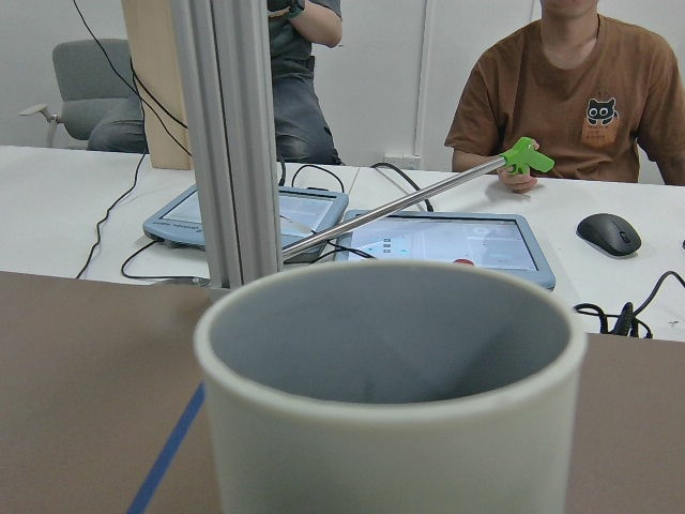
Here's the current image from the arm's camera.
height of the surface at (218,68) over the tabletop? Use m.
0.218
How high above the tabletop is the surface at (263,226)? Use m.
0.094
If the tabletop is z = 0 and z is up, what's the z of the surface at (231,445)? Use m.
0.190
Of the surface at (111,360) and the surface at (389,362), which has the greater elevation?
surface at (389,362)
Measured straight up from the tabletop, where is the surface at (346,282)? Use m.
0.192
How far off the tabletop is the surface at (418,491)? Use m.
0.192
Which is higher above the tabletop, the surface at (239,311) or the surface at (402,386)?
surface at (239,311)
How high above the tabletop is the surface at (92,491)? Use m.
0.000
